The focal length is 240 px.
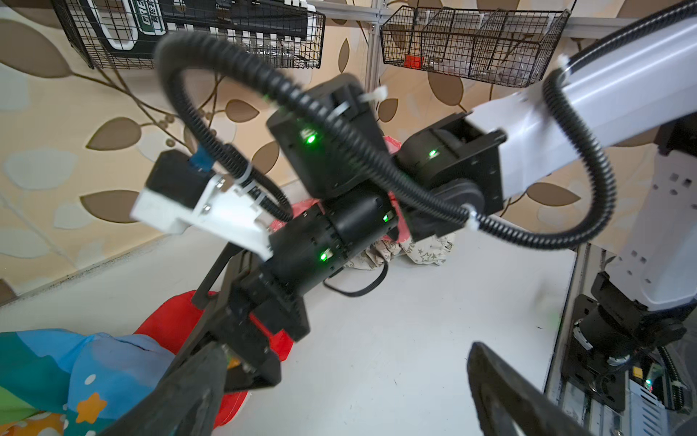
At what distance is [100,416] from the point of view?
229 millimetres

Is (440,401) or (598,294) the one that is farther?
(598,294)

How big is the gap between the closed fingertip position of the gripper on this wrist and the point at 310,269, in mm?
97

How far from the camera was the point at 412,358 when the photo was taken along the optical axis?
376 millimetres

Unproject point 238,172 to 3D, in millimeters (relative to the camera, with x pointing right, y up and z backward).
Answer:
(-77, 30, -169)

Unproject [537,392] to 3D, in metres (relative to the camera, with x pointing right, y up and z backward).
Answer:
(0.053, -0.046, -0.068)

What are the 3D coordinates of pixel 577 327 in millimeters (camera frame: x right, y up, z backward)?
(389, -174, -413)

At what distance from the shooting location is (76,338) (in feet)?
0.937

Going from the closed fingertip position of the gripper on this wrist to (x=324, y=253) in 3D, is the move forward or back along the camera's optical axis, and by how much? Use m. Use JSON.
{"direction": "forward", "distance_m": 0.092}

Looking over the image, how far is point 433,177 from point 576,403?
423mm

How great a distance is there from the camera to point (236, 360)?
15.4 centimetres

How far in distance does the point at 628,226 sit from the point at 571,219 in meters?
0.097

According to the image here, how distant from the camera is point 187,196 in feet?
0.516

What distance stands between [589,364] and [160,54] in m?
0.585

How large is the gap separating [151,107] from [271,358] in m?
0.517

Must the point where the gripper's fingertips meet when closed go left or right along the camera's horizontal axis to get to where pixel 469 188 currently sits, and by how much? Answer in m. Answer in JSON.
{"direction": "right", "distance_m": 0.079}

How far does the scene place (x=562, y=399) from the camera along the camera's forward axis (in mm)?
346

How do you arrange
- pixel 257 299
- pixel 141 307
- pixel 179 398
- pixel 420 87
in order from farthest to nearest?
pixel 420 87 > pixel 141 307 > pixel 257 299 > pixel 179 398

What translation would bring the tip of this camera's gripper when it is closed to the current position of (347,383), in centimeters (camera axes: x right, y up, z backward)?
(-0.1, -16.8, -25.0)

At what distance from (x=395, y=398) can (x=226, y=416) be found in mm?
219

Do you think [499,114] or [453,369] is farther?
[453,369]

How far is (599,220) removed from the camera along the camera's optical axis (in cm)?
13.1

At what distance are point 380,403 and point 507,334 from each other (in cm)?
25.0

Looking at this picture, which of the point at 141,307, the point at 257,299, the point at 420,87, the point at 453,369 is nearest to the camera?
the point at 257,299

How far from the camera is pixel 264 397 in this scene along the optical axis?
32.6cm

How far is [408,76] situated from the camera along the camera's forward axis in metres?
0.764

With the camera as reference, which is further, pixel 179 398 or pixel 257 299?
pixel 257 299
